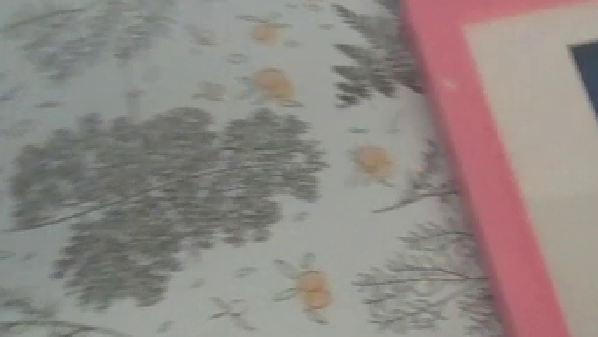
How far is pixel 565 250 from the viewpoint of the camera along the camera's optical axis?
1.000ft

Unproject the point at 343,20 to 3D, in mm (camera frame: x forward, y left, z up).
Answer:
(363, -22, 69)

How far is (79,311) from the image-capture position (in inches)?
12.48

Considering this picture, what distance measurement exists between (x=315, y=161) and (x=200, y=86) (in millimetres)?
63

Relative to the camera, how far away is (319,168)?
333mm

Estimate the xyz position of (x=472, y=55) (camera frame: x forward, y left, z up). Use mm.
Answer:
(348, -81, 52)

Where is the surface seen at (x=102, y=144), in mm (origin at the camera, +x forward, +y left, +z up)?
(347, 83, 9)

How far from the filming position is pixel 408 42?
0.355 meters

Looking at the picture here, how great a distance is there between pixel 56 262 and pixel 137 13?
0.400ft

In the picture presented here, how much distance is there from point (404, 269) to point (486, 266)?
0.034 metres

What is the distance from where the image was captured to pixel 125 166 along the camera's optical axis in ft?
1.120

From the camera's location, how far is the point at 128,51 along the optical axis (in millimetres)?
365

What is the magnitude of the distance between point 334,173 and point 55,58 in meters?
0.137

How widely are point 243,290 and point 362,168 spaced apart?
0.073 metres

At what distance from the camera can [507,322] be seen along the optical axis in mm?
291

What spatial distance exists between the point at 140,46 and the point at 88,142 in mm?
51

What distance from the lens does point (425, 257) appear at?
313 mm

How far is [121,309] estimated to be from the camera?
1.035 feet
